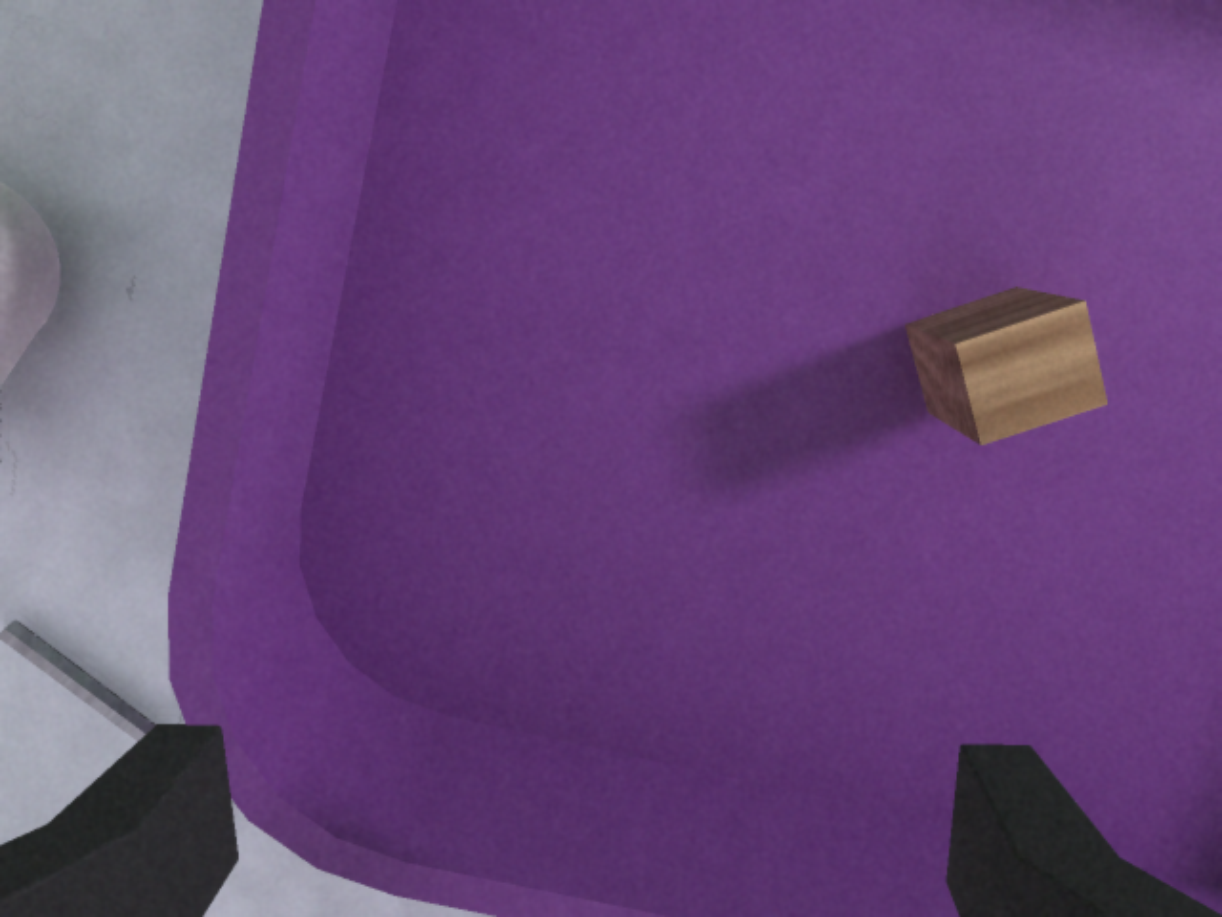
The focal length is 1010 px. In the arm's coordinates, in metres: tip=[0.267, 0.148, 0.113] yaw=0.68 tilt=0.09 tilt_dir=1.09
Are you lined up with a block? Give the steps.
Block: at (1007, 363)
Where the gripper would land: (585, 553)
Error right in the image ≈ 0.074 m
Error up in the image ≈ 0.044 m
Image right, in the arm's axes = (cos(yaw), sin(yaw)) = (cos(0.68), sin(0.68)) = (0.778, 0.629)
Image up, in the arm's axes = (-sin(yaw), cos(yaw)) = (-0.629, 0.778)
Move = error right * image right + error up * image up = 0.074 * (0.778, 0.629) + 0.044 * (-0.629, 0.778) = (0.030, 0.081) m
New position = tip + move = (0.267, 0.148) + (0.030, 0.081) = (0.297, 0.229) m
Distance to move = sqrt(0.030^2 + 0.081^2) = 0.086 m
Lined up (within 0.02 m)? 0.086 >= 0.02, so no
